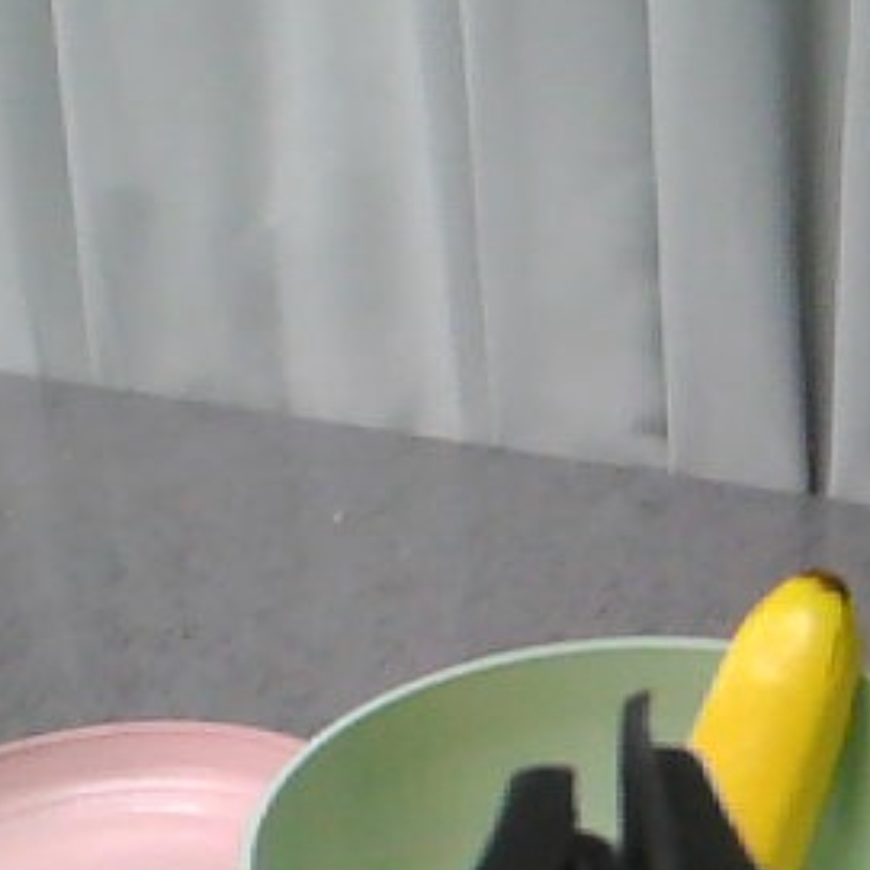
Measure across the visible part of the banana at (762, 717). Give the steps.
True span ≈ 3.8 cm
Edge pixels: (706, 699), (840, 744)
Span in the image = sqrt((840 - 706)^2 + (744 - 699)^2) = 141 px
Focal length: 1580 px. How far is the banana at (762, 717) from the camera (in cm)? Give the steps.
Distance = focal length * true span / span in the image = 1580 * 3.8 / 141 = 42.6 cm
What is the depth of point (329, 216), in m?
0.96
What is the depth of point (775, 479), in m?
0.87
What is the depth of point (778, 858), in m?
0.42
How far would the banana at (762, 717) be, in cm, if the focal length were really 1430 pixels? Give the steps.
Distance = focal length * true span / span in the image = 1430 * 3.8 / 141 = 38.5 cm
